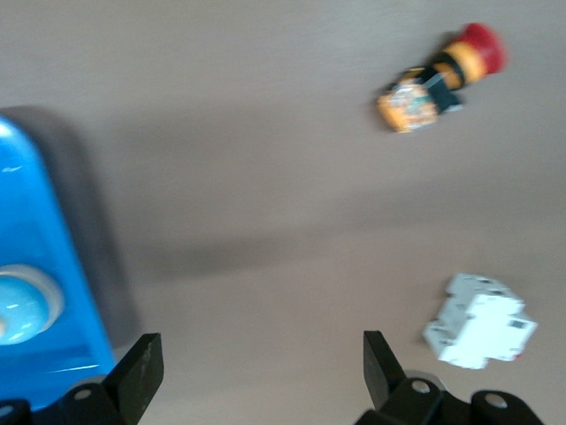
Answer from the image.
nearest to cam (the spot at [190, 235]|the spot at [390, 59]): spot at [390, 59]
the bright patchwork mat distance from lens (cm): No bright patchwork mat in this image
